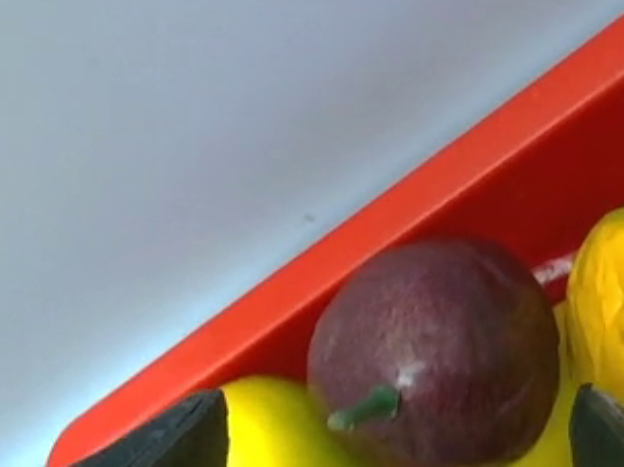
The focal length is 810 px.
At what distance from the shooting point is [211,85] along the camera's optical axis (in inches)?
8.65

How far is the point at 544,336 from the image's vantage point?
0.163m

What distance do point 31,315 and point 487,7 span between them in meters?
0.169

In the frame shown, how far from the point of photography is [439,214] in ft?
0.627

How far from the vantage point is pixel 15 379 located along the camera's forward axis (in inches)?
11.34

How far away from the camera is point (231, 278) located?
29.7cm

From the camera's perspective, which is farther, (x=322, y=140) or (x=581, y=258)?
(x=322, y=140)

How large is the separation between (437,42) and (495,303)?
11.5cm

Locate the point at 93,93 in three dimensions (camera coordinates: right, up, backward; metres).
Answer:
(-0.051, 0.033, -0.203)

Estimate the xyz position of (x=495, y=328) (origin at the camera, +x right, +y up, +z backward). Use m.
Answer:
(0.036, -0.019, -0.156)

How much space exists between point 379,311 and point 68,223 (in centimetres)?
11.0

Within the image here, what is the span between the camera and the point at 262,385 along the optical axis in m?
0.198

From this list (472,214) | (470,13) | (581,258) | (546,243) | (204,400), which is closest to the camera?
(204,400)

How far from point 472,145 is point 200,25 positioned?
0.071 metres

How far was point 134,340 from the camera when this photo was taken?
0.988 feet

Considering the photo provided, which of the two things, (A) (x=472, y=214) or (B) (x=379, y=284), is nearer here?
(B) (x=379, y=284)

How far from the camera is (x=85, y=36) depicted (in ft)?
0.619
